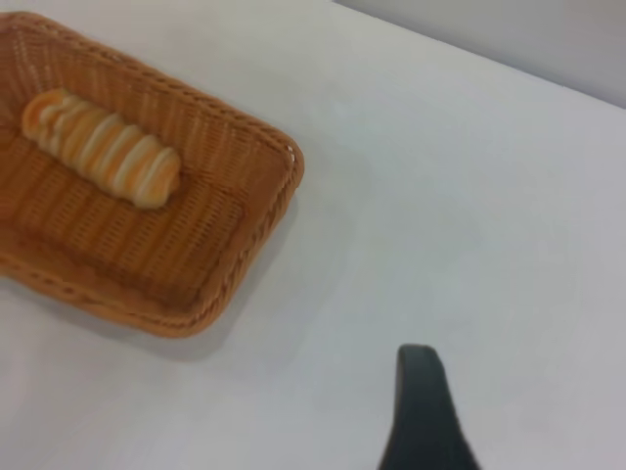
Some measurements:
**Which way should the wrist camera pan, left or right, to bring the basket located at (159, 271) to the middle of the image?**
Left

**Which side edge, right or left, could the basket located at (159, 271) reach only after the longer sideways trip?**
Right

